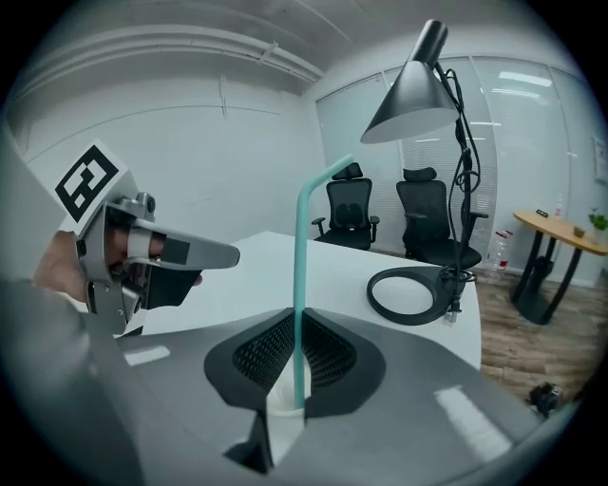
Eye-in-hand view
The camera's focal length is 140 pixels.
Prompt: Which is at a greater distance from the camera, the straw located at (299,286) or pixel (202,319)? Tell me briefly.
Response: Pixel (202,319) is further.

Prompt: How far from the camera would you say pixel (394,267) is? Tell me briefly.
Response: Close to 0.303 meters.

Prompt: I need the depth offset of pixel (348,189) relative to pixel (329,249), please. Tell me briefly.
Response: It's 1.005 meters deeper.

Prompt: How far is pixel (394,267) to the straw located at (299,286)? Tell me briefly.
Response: My estimate is 0.296 meters.

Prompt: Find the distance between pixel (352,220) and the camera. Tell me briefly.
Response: It's about 1.523 meters away.

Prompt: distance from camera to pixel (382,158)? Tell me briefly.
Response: That's 1.469 meters.

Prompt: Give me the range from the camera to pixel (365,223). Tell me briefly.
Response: Close to 1.472 meters.

